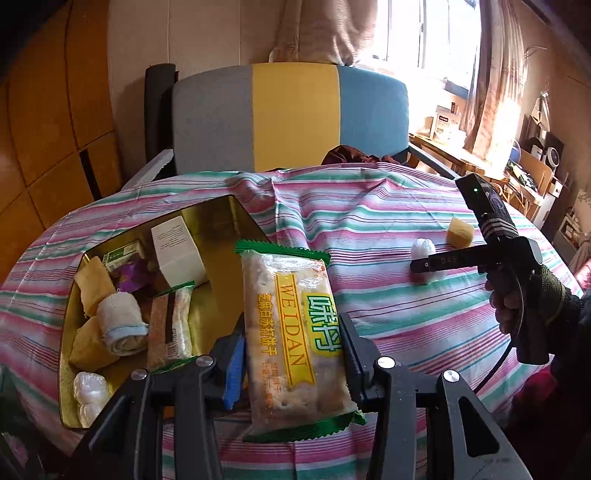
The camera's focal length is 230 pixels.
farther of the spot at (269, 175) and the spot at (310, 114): The spot at (310, 114)
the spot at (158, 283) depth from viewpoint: 26.9 cm
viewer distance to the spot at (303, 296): 11.2 cm
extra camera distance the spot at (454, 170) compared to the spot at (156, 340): 66.3 cm
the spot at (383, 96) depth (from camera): 79.9 cm
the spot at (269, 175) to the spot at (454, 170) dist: 92.2 cm
